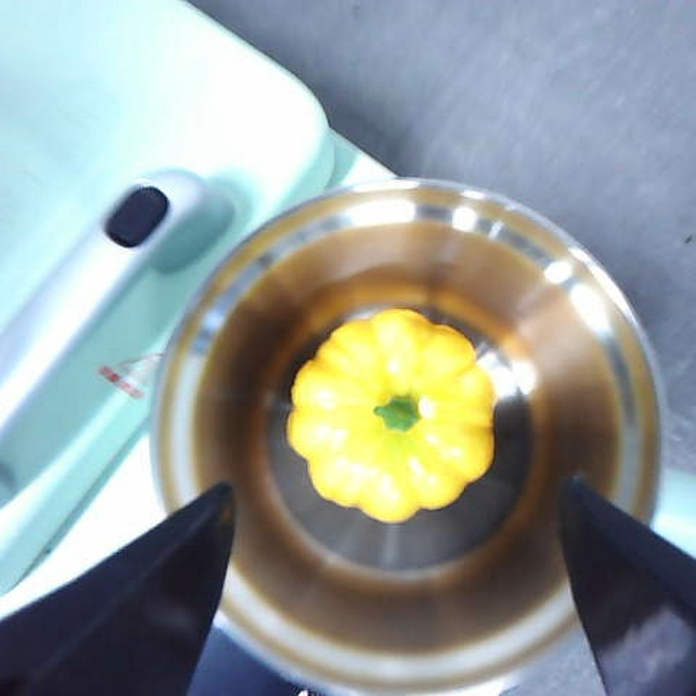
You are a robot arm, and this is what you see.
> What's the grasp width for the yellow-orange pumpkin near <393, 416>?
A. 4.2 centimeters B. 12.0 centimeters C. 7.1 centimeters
C. 7.1 centimeters
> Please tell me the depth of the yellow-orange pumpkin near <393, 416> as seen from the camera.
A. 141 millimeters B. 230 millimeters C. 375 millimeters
B. 230 millimeters
